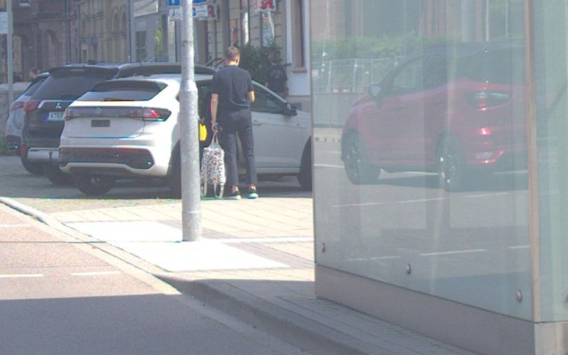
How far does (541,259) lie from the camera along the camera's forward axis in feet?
32.7

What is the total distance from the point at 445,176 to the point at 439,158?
0.36 ft

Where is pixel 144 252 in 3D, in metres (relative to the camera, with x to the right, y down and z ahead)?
(-1.13, 0.60, 18.02)

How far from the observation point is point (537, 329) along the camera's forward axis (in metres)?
9.90

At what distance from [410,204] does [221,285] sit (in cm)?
295

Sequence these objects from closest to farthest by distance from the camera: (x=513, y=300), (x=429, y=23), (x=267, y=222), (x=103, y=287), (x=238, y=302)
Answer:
(x=513, y=300) → (x=429, y=23) → (x=238, y=302) → (x=103, y=287) → (x=267, y=222)

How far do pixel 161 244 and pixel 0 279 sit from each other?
341cm

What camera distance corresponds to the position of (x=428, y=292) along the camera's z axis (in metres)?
11.4

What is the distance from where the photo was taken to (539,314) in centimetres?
996

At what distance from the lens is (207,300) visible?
14.3 meters

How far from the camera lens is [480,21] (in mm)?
10481

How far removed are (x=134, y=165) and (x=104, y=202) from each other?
0.74 metres

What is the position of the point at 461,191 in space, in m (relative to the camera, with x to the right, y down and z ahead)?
(0.86, 0.07, 10.81)

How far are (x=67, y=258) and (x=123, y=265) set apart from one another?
998 millimetres

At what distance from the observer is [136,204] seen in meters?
25.2

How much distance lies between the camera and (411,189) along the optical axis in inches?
453

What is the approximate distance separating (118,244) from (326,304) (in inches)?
247

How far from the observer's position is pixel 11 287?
598 inches

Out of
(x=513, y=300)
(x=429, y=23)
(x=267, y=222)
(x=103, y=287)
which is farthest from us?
(x=267, y=222)

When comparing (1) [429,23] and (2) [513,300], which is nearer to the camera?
(2) [513,300]

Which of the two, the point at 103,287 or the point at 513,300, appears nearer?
the point at 513,300

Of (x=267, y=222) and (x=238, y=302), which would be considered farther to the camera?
(x=267, y=222)

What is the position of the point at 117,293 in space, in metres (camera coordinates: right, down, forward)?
(-1.11, 0.77, 14.75)
